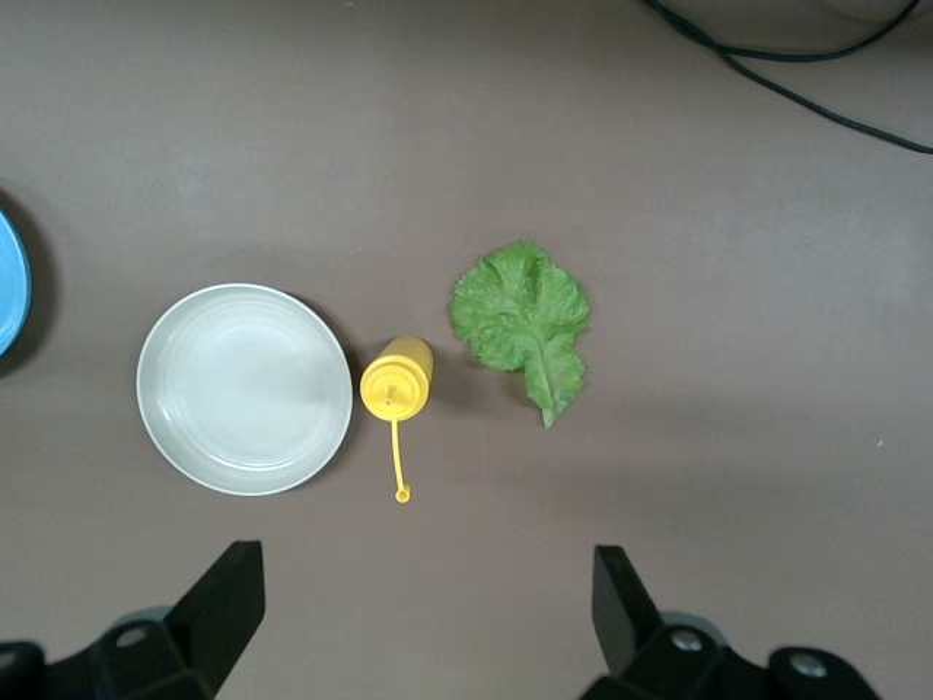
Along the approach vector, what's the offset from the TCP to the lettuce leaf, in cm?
35.6 cm
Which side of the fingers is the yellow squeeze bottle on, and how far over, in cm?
3.6 cm left
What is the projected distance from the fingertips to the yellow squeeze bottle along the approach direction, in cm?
22.2 cm
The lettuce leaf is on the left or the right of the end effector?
right
